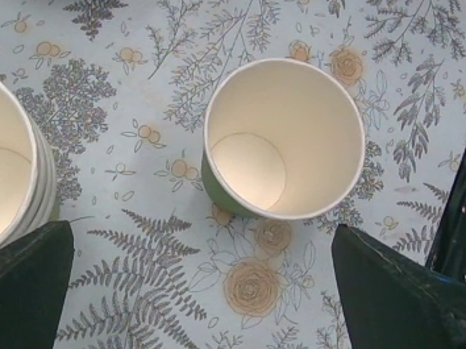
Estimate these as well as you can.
Does the paper cup at <286, 140> lie on the left-hand or right-hand side of the gripper? Right, judging by the image.
Robot self-check: advance 0.095m in gripper direction; still short of the paper cup at <286, 140>? Write 1 for yes and 0 for no. 1
